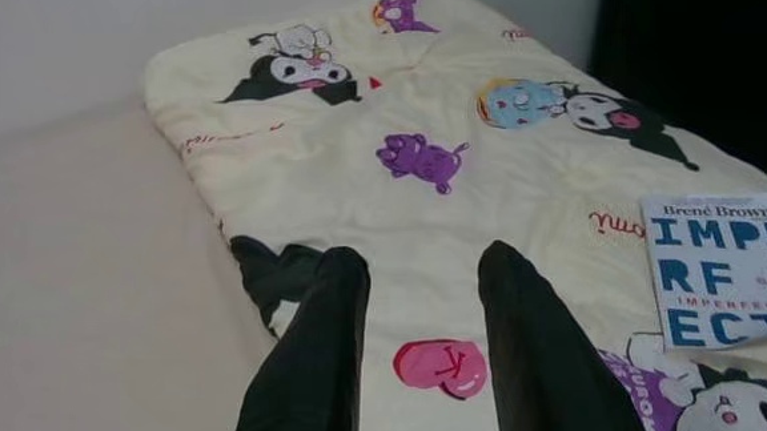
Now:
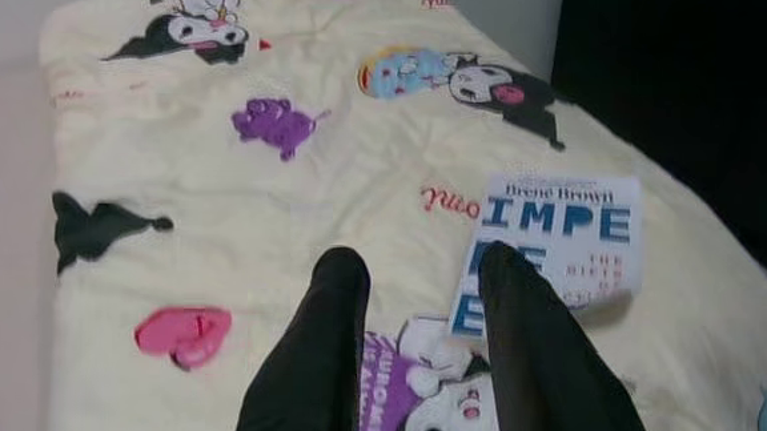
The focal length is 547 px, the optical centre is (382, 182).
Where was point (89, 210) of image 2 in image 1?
[279, 253]
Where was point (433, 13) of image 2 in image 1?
[517, 45]
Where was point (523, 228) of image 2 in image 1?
[698, 244]
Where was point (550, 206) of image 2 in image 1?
[714, 223]
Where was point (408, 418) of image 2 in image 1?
[676, 426]
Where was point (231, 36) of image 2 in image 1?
[334, 74]
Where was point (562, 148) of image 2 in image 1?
[697, 169]
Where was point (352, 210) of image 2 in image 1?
[530, 238]
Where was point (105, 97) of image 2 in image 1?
[242, 140]
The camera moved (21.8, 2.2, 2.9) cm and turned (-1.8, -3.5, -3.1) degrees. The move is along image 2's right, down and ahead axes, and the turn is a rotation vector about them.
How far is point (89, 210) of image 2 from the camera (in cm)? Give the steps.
Same point in image 1: (279, 253)
Lens distortion: small
Without the rotation = (279, 253) rotated by (1.8, 3.5, 3.1) degrees = (310, 230)
Parallax in x = 310 - 89 = 221 px
Pixels from centre = 310 - 382 = -72 px
Depth = (focal length * move right - pixels from centre * move ahead) / parallax = (547 * 21.8 - (-72) * 2.9) / 221 = (11924.6 - (-208.8)) / 221 = 12133.4 / 221 = 54.9 cm
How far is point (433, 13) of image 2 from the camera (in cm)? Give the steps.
Same point in image 1: (517, 45)
Lens distortion: small
Without the rotation = (517, 45) rotated by (1.8, 3.5, 3.1) degrees = (562, 33)
Parallax in x = 562 - 433 = 129 px
Pixels from centre = 562 - 382 = 180 px
Depth = (focal length * move right - pixels from centre * move ahead) / parallax = (547 * 21.8 - 180 * 2.9) / 129 = (11924.6 - 522) / 129 = 11402.6 / 129 = 88.4 cm
